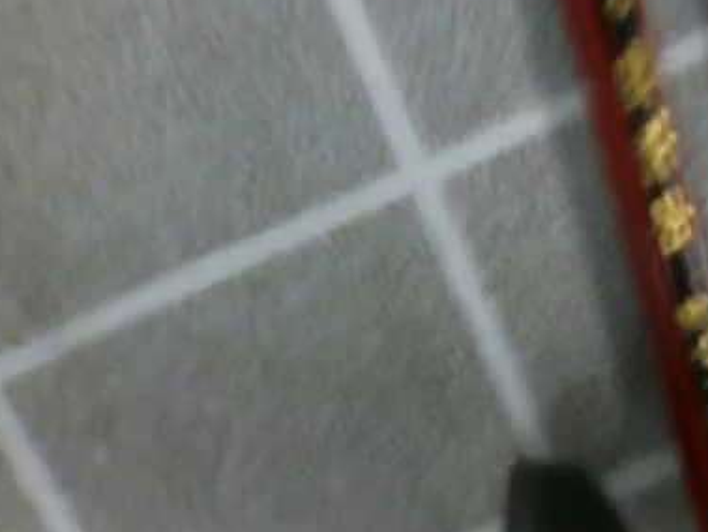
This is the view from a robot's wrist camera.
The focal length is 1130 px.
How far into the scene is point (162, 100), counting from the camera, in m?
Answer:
0.104 m
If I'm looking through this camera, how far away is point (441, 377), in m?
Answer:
0.114 m
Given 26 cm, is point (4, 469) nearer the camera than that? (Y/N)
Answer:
Y
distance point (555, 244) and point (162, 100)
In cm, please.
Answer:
4.0 cm
